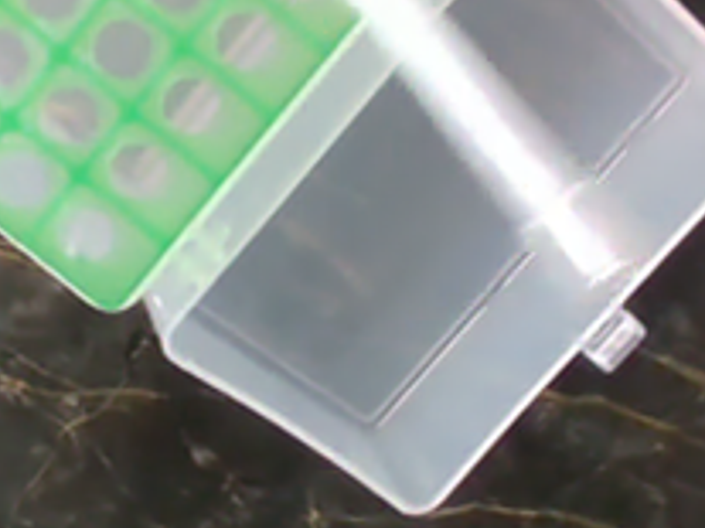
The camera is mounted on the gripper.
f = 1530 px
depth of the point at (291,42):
30.2 cm.
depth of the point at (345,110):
30.7 cm.
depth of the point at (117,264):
30.9 cm.
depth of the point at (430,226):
44.3 cm.
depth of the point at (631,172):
39.0 cm.
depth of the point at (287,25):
30.2 cm.
